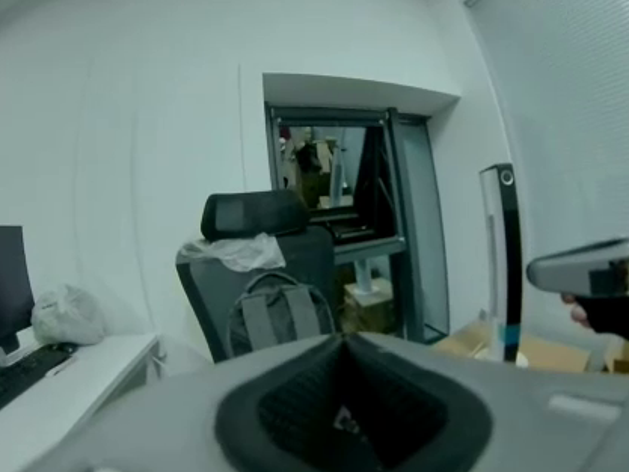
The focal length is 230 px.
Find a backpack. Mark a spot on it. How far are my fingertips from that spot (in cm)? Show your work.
Where the fingertips would meet: pixel (348, 328), depth ≈ 11.0 cm
Backpack: pixel (276, 311), depth ≈ 58.0 cm
Forward = object depth − fingertip depth = 58.0 − 11.0 = 47.0 cm
Right of the fingertips ≈ -16.0 cm
Down from the fingertips ≈ 18.3 cm
Straight-line distance = √(forward² + right² + down²) = √(47.0² + (-16.0)² + 18.3²) = 52.9 cm
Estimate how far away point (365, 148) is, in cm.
171.4
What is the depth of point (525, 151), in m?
1.023
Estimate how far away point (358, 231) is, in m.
1.836
